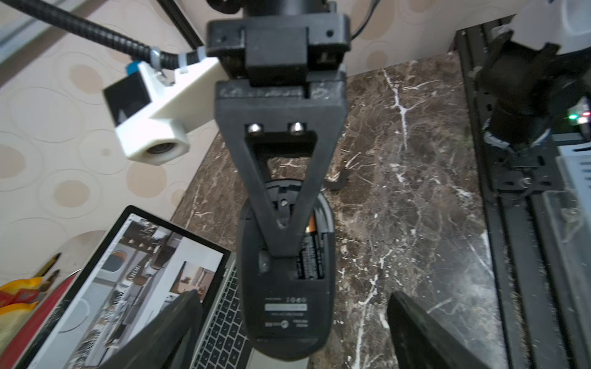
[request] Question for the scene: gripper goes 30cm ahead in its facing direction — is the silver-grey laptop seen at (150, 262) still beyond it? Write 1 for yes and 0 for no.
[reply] 0
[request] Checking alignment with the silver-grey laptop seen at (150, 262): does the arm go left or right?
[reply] left
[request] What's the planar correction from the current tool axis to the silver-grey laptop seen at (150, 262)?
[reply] 23.0cm to the left, 16.8cm down
